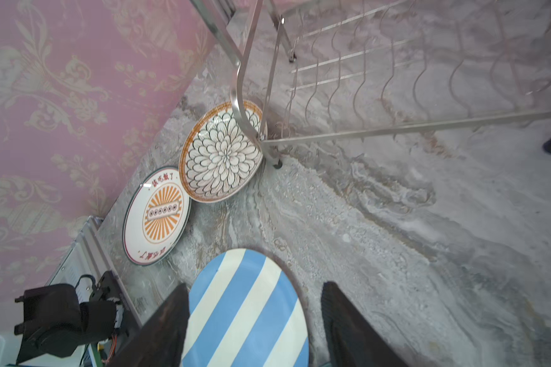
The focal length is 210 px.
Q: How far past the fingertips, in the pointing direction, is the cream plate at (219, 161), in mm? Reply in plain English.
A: The along-axis distance from the fingertips to the cream plate at (219, 161) works out to 340 mm.
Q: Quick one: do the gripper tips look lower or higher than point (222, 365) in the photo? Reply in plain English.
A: In the photo, the gripper tips appear higher than point (222, 365).
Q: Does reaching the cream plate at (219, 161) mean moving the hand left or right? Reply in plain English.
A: With respect to the fingers, the cream plate at (219, 161) is located on the left.
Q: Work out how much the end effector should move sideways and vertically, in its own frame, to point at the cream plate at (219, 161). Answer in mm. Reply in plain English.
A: To center the cream plate at (219, 161) on the tool axis, the gripper moves 66 mm left and 89 mm down.
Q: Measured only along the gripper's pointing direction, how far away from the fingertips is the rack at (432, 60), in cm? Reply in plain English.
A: The gripper's remaining advance to be level with the rack at (432, 60) is 28.4 cm.
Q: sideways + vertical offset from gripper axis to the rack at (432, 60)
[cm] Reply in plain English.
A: The in-plane displacement from the gripper axis to the rack at (432, 60) amounts to 26.5 cm right and 8.6 cm up.
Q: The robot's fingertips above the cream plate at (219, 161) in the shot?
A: No.
